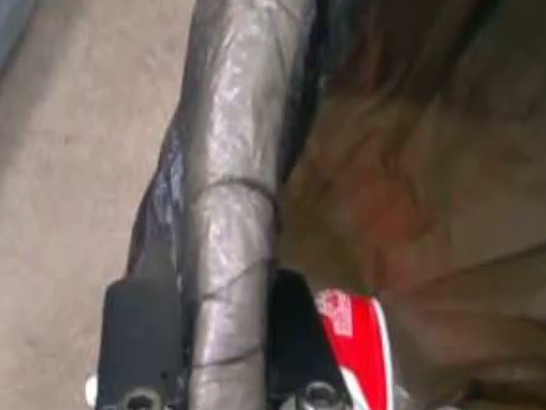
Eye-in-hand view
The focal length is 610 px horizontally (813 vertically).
When the spot at (98,113) and the spot at (299,374) are compared by camera distance, the farther is the spot at (98,113).
Along the camera's viewing axis, the spot at (273,323) is 11.7 centimetres out.
Out of the spot at (95,294) and the spot at (318,348), closest to the camera is the spot at (318,348).
